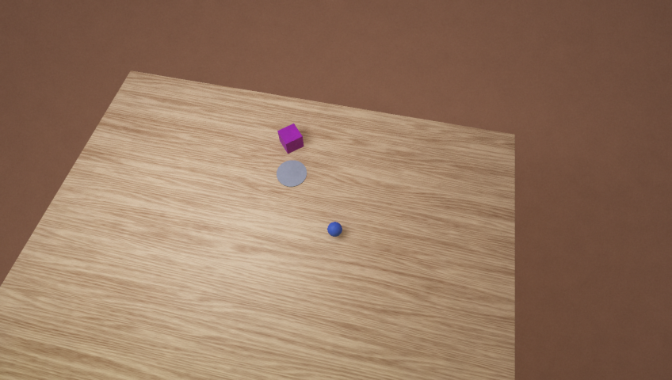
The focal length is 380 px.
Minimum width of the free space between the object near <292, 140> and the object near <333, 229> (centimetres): 26.6
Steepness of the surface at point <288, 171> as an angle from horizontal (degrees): 0
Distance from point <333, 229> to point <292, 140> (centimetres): 29.4
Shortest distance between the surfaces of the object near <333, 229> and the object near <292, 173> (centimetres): 15.7
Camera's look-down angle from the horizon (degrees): 63
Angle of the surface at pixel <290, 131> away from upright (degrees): 90
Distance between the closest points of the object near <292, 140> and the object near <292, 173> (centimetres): 2.5
